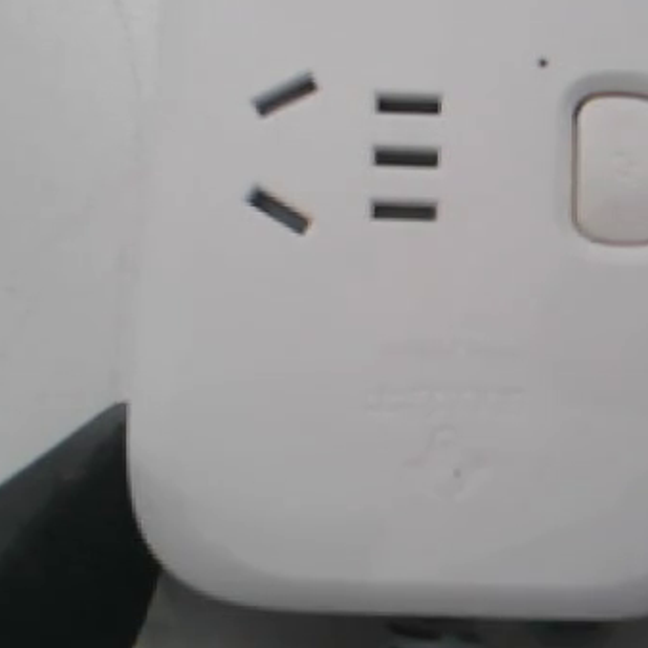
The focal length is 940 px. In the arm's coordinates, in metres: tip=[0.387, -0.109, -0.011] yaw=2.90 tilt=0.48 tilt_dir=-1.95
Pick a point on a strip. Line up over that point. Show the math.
Strip: pixel (438, 318)
Spot straight below the gripper: (447, 506)
Offset right in the image ≈ -0.004 m
Offset up in the image ≈ 0.023 m
Image right, in the arm's axes = (cos(yaw), sin(yaw)) = (cos(2.90), sin(2.90)) = (-0.971, 0.239)
Image up, in the arm's axes = (-sin(yaw), cos(yaw)) = (-0.239, -0.971)
Move = offset right * image right + offset up * image up = -0.004 * (-0.971, 0.239) + 0.023 * (-0.239, -0.971) = (-0.002, -0.023) m
Target = tip + move = (0.387, -0.109) + (-0.002, -0.023) = (0.385, -0.132) m
Length of the move = sqrt((-0.002)^2 + (-0.023)^2) = 0.023 m
Lined up before moving (within 0.02 m)? 0.023 >= 0.02, so no
